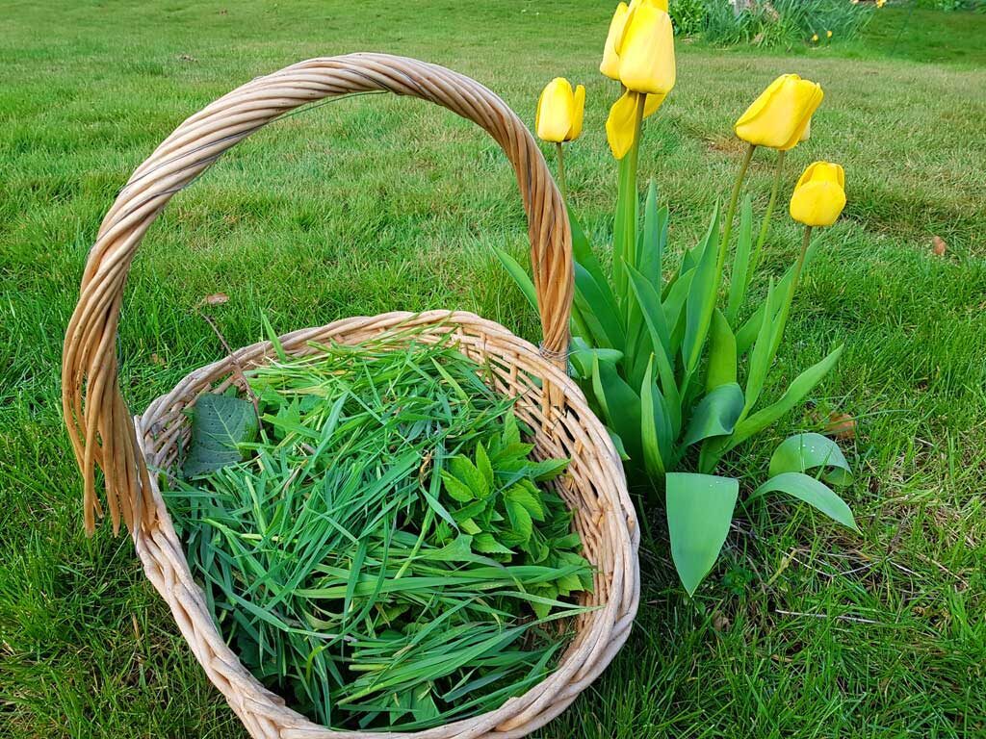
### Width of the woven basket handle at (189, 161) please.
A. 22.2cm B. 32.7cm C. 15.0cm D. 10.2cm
B

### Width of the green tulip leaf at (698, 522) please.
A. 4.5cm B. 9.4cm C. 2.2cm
A

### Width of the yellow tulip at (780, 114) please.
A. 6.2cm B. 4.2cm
B

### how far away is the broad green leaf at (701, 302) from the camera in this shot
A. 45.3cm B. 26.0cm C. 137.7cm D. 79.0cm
D

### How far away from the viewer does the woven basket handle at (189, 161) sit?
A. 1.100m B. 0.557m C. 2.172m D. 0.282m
B

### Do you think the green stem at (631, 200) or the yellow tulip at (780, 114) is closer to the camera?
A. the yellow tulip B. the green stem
A

